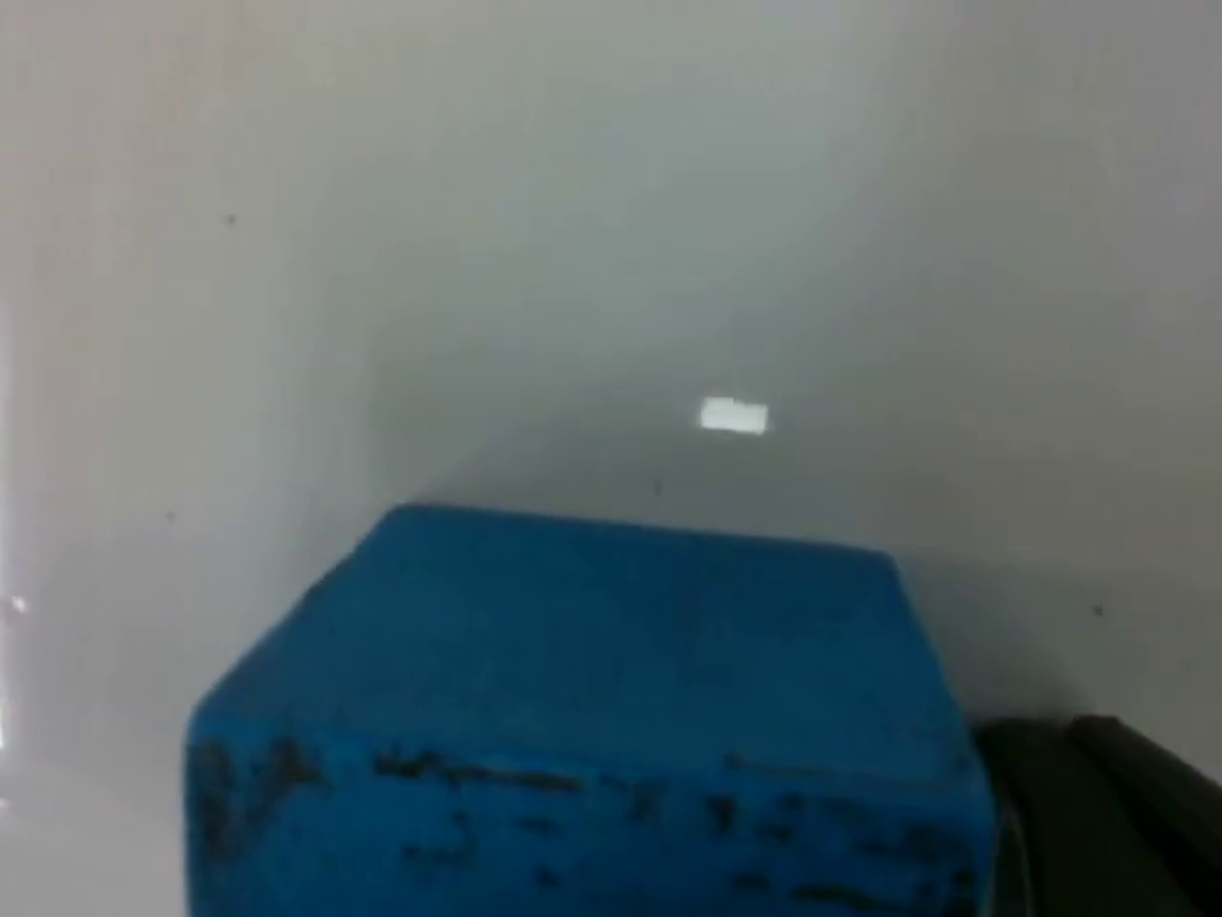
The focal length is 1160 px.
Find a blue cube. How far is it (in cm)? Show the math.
Position in the image: (510, 715)
Edges: (197, 711), (957, 711)
Size in the image = 957 − 197 = 760 px
Physical size ≈ 5.5 cm
Depth = focal length × physical size ÷ size in the image = 1160 × 5.5 ÷ 760 = 8.4 cm
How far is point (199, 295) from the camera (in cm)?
12.1
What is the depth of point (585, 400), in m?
0.119
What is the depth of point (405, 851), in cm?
8.1
